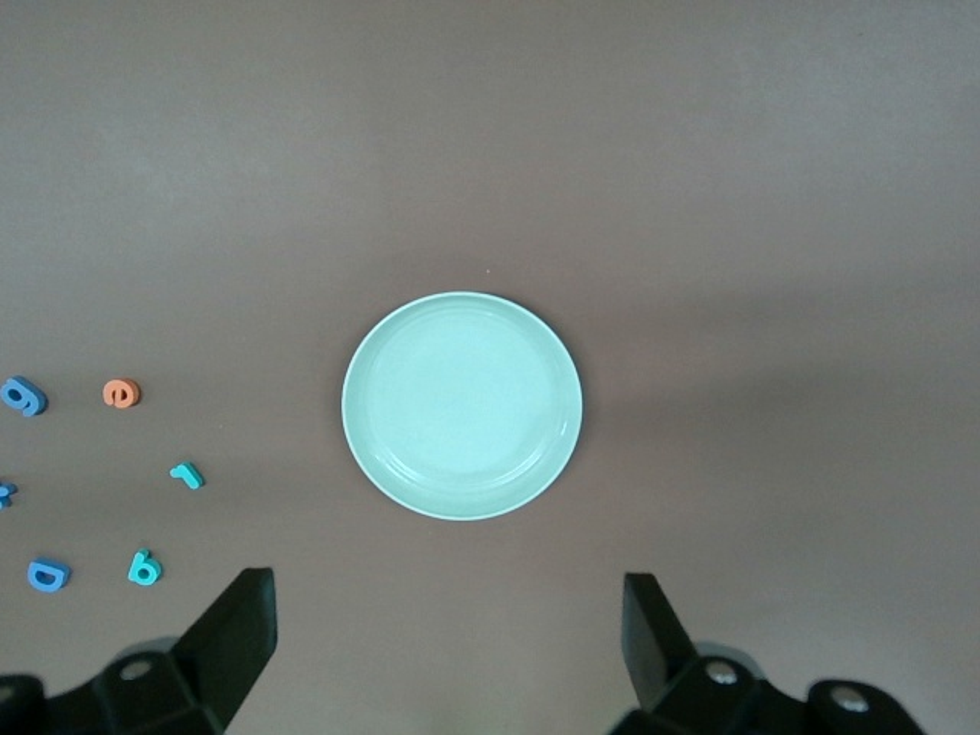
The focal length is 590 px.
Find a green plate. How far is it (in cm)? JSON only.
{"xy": [461, 406], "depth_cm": 51.0}
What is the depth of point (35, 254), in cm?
47.8
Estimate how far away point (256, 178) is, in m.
0.464
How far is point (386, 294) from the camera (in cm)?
48.8
